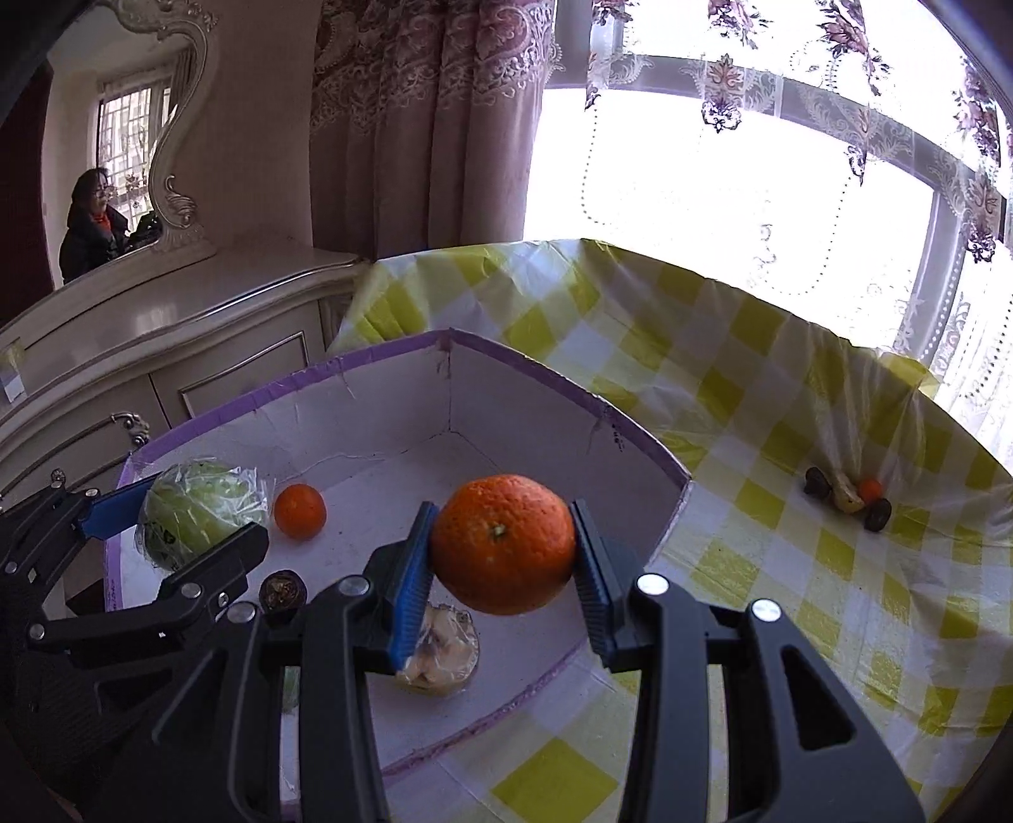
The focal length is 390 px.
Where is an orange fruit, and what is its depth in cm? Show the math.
Location: (504, 538)
Edges: (430, 545), (575, 545)
Apparent size = 575 - 430 = 145 px
Actual size ≈ 3.8 cm
Distance from the camera = focal length · actual size / apparent size = 390 · 3.8 / 145 = 10.2 cm
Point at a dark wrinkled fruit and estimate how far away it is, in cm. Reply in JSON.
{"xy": [817, 487], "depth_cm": 34.1}
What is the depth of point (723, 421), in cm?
43.5
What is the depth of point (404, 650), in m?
0.069
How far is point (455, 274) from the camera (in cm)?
35.3
